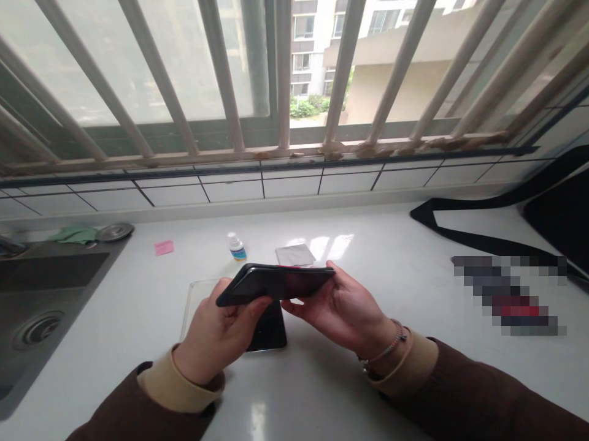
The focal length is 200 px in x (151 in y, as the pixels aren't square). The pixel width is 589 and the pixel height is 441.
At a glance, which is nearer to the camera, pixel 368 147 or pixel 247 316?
pixel 247 316

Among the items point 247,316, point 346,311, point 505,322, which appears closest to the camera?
point 247,316

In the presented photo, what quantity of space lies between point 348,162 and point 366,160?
0.143ft

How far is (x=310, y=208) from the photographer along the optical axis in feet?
1.857

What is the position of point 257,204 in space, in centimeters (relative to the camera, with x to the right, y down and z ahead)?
(-10.4, -6.0, 53.6)

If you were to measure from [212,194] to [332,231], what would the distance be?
336 mm

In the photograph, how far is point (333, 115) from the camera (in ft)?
1.318

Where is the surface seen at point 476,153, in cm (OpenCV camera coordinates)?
(43.3, -21.5, 53.6)

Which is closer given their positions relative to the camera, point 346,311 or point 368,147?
point 346,311

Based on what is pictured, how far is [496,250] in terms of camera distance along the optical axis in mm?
471

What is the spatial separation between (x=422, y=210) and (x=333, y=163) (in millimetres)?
295

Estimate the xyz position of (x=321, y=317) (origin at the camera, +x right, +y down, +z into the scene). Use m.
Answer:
(0.037, 0.184, 0.282)

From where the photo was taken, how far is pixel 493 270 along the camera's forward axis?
41.1cm

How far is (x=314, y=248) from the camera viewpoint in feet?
1.580

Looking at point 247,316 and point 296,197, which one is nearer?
point 247,316

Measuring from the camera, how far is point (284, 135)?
0.421 metres

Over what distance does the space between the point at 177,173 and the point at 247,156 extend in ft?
0.563

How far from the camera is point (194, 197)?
48.9cm

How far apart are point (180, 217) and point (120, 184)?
16.7 centimetres

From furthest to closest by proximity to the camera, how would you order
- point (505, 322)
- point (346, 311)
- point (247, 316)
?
point (505, 322) > point (346, 311) > point (247, 316)

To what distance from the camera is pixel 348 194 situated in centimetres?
57.3

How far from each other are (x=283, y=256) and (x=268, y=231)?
4.74 inches

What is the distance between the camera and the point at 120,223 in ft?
1.607
